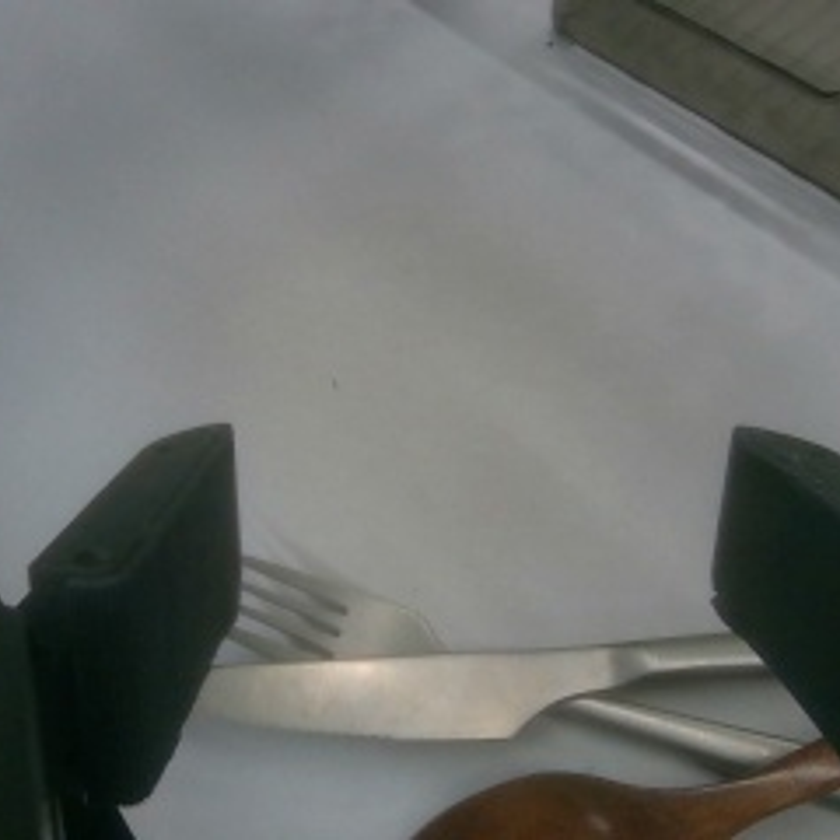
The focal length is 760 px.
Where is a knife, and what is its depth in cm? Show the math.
Position in the image: (449, 694)
Edge pixels: (479, 657), (484, 737)
Size in the image = √((484 - 479)² + (737 - 657)²) = 80 px
Real size ≈ 1.8 cm
Depth = focal length × real size / size in the image = 760 × 1.8 / 80 = 17.1 cm
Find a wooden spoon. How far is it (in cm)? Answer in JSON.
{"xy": [547, 806], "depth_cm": 15.7}
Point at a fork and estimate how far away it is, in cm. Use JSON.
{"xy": [323, 621], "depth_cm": 19.2}
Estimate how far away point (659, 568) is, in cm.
19.4
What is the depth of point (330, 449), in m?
0.220
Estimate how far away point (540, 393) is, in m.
0.220
